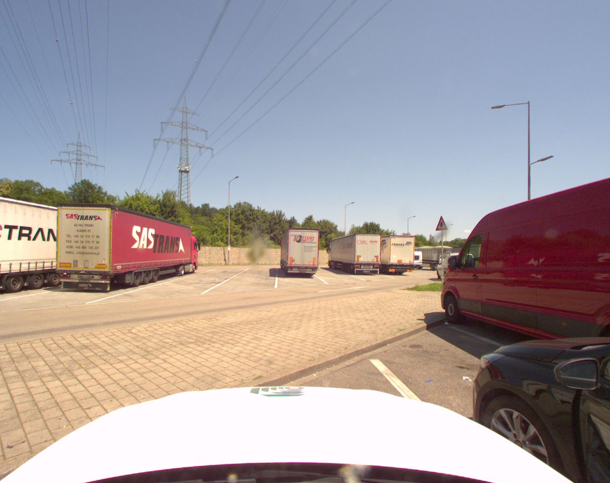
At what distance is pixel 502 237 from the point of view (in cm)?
653

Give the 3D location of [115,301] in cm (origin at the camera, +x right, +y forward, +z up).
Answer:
(-751, 1219, -233)

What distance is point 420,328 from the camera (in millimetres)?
7403

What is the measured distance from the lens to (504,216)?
21.5ft

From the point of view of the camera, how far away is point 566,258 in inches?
195

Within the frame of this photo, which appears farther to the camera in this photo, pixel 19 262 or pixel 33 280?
pixel 33 280

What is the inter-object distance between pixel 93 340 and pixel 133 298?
27.8 ft

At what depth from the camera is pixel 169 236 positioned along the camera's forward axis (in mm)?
22101

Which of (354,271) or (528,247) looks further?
(354,271)

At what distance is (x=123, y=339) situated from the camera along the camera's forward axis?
17.8 feet

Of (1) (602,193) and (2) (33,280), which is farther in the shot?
(2) (33,280)

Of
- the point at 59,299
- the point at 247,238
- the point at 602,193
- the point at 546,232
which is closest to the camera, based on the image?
the point at 602,193

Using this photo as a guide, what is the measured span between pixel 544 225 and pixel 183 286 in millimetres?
16706

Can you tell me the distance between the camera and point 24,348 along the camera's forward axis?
15.5 feet

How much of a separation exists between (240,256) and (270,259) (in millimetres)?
6229

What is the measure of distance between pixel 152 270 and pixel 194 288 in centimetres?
389

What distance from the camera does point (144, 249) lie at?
1796cm

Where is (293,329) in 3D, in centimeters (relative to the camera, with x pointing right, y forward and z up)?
(-28, 668, -178)

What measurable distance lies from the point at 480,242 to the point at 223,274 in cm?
2355

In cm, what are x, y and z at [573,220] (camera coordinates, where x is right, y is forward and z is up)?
(361, 493, 26)

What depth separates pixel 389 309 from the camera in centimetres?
960

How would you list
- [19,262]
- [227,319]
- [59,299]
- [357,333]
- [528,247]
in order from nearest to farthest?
[528,247] → [357,333] → [227,319] → [59,299] → [19,262]

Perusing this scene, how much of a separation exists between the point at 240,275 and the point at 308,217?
4429 centimetres
